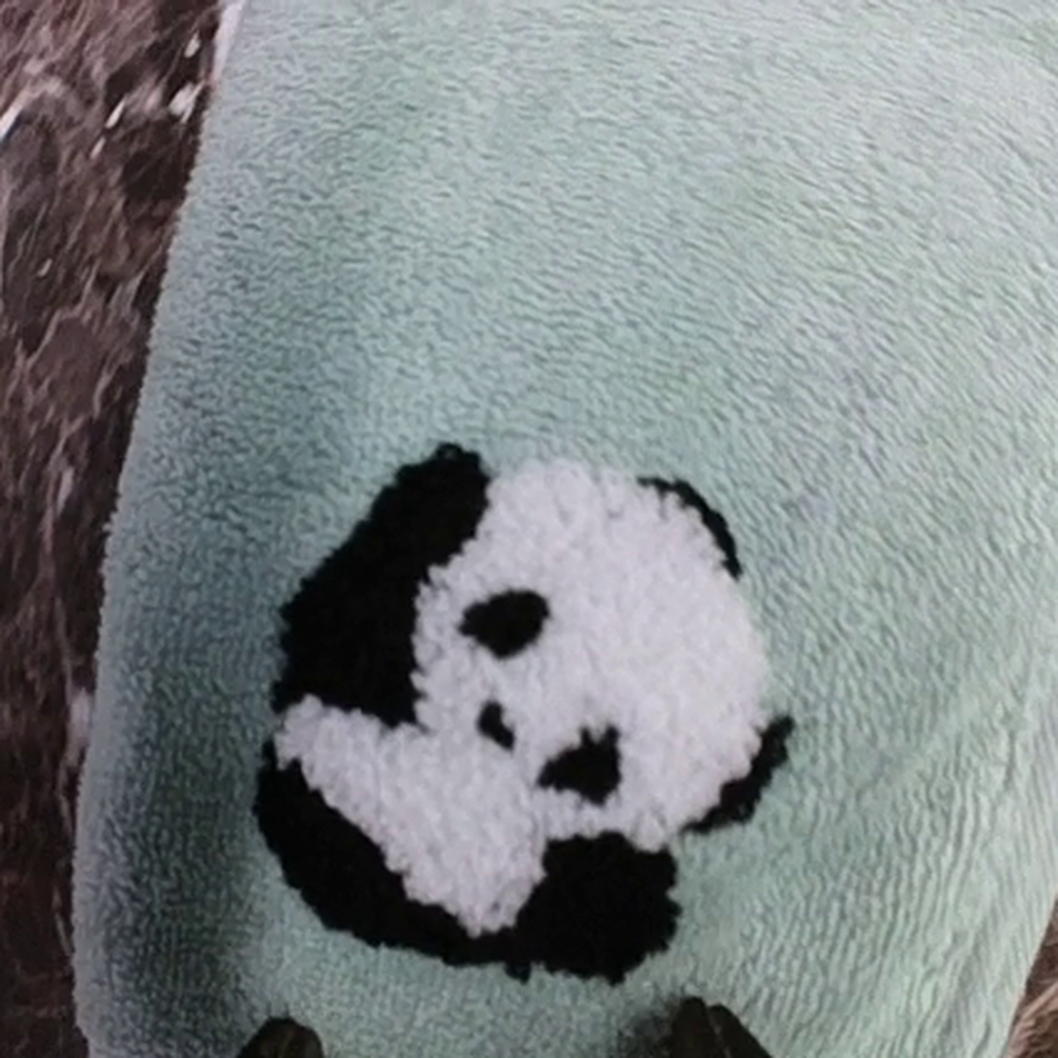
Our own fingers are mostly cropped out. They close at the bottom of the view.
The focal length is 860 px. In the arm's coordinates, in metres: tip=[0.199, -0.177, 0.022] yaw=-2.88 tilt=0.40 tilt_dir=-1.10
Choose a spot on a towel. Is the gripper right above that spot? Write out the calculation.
Towel: at (626, 533)
Going straight down, the gripper lands at: (502, 1033)
Offset right in the image ≈ 0.014 m
Offset up in the image ≈ 0.061 m
Image right, in the arm's axes = (cos(yaw), sin(yaw)) = (cos(-2.88), sin(-2.88)) = (-0.966, -0.259)
Image up, in the arm's axes = (-sin(yaw), cos(yaw)) = (0.259, -0.966)
Move = offset right · image right + offset up · image up = 0.014 · (-0.966, -0.259) + 0.061 · (0.259, -0.966) = (0.002, -0.063) m
Goal = tip + move = (0.199, -0.177) + (0.002, -0.063) = (0.201, -0.240) m
Length of the move = √(0.002² + (-0.063)²) = 0.063 m
Lined up (within 0.02 m)? 0.063 ≥ 0.02, so no
